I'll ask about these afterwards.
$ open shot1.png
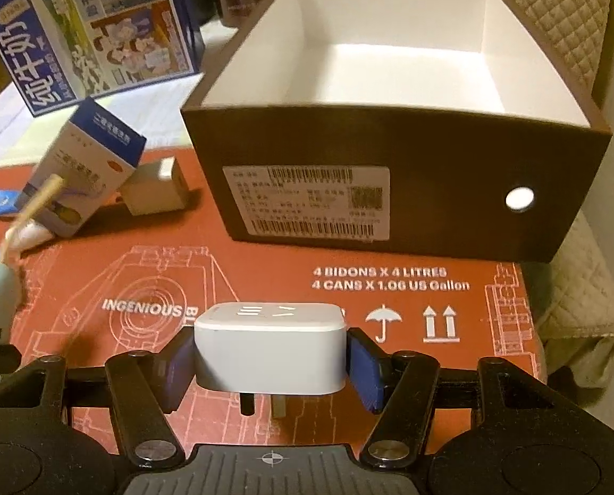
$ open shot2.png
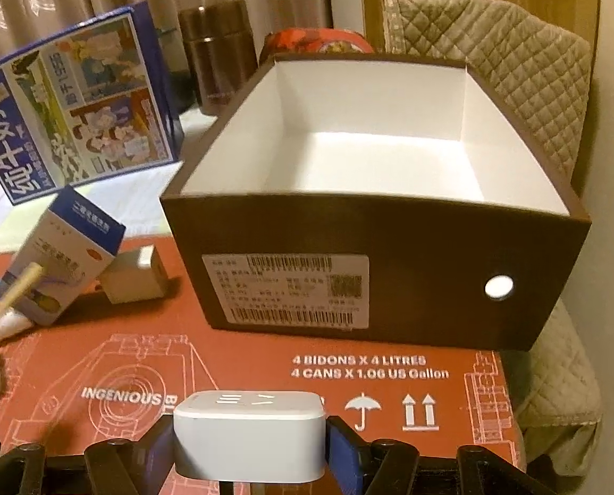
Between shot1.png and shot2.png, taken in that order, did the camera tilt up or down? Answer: up
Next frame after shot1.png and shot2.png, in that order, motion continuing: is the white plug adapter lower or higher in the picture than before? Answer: lower
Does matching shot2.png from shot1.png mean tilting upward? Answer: yes
